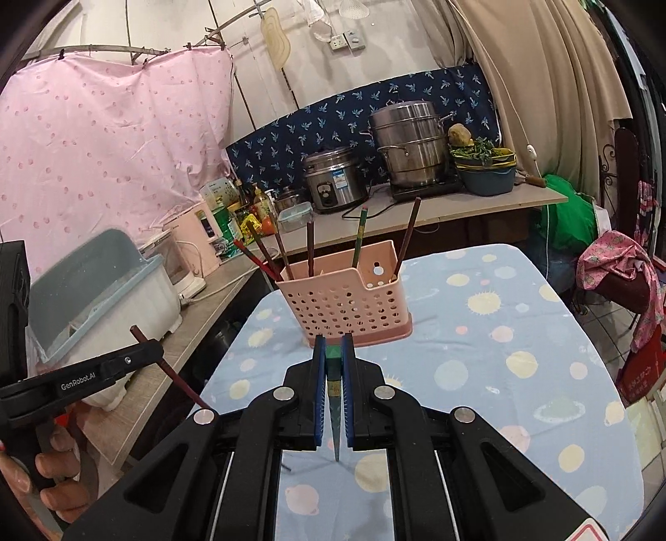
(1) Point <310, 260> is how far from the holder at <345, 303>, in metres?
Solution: Roughly 0.085 m
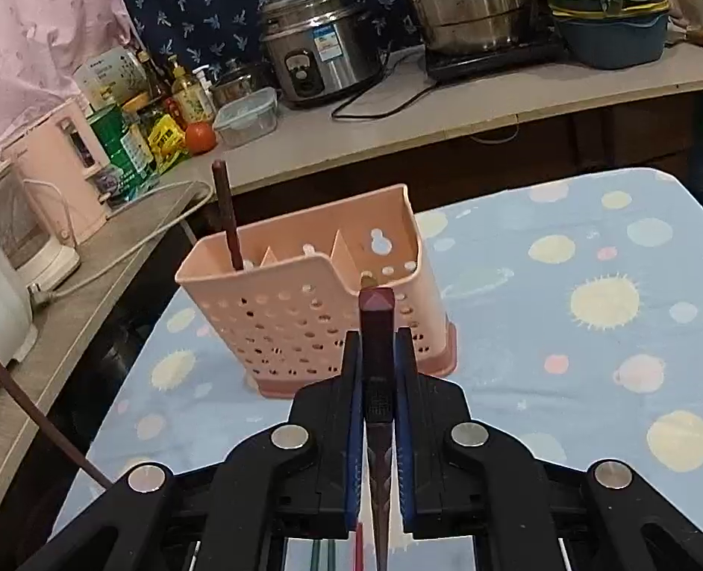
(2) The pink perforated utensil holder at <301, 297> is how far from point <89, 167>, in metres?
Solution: Roughly 0.694 m
